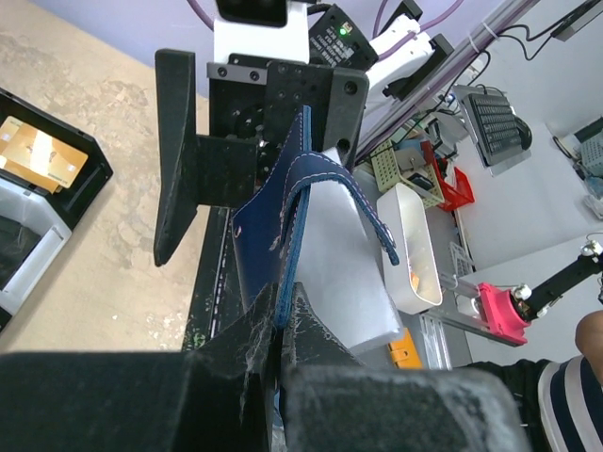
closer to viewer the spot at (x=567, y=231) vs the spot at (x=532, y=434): the spot at (x=532, y=434)
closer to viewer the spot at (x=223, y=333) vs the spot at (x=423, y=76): the spot at (x=223, y=333)
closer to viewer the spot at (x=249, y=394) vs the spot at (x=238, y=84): the spot at (x=249, y=394)
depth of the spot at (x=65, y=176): 0.50m
